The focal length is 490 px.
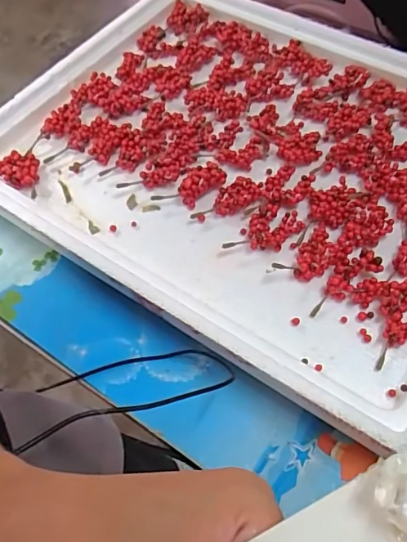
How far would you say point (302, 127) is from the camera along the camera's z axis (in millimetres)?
601

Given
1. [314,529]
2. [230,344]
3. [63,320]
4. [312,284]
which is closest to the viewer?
[314,529]

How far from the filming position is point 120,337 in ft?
1.685

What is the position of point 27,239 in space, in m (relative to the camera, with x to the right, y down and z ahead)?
(-0.202, -0.036, 0.595)

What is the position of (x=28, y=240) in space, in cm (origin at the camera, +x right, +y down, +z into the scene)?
(-20.0, -3.5, 59.4)

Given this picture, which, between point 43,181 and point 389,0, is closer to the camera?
point 43,181

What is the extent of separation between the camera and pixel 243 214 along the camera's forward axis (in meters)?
0.533

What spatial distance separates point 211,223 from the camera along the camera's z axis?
0.538 metres

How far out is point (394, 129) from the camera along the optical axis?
57.6cm

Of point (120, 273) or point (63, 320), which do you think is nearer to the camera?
point (120, 273)

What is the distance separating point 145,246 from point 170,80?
0.256 m

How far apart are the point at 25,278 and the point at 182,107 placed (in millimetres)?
283

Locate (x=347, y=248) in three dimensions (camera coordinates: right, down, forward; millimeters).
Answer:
(143, -22, 468)

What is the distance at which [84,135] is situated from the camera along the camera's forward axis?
2.029 ft

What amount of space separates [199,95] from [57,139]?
0.186m

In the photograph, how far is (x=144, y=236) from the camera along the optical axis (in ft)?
1.789

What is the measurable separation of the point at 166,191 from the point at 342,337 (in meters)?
0.261

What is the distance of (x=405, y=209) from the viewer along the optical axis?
1.635ft

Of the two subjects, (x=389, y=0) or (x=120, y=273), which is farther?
(x=389, y=0)

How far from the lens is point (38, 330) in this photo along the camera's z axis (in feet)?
1.743

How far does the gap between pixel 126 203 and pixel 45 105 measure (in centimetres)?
18.7

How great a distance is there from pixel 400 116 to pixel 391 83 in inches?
2.24

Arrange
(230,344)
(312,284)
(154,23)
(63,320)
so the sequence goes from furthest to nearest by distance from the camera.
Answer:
(154,23)
(63,320)
(312,284)
(230,344)
